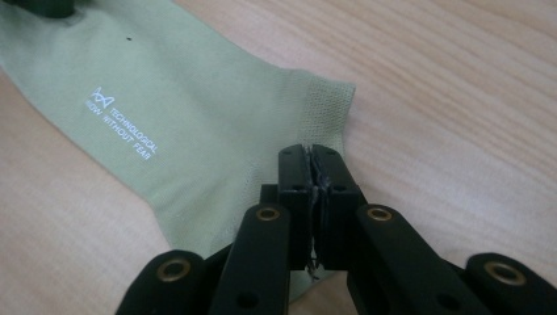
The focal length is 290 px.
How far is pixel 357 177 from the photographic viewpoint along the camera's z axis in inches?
4.54

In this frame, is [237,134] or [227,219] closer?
[227,219]

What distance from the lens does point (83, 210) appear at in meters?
0.12

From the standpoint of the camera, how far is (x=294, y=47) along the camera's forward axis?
13.5 cm

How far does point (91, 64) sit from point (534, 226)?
19.9cm

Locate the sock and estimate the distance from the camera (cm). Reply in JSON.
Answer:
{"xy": [197, 112], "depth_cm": 12.6}

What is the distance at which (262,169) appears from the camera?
9.9cm

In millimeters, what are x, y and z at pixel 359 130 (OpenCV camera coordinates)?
(35, -11, 122)

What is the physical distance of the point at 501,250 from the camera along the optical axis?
106mm

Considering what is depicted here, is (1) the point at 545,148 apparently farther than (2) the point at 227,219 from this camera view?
Yes

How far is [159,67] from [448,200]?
0.451 feet

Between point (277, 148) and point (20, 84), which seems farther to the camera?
point (20, 84)

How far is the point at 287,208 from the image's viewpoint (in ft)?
0.25

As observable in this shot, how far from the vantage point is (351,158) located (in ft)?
0.39

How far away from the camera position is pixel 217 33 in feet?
0.46

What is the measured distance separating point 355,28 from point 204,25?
2.91 inches

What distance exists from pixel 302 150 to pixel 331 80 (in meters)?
0.05

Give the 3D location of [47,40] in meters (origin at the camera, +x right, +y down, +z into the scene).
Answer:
(-0.111, -0.057, 0.137)
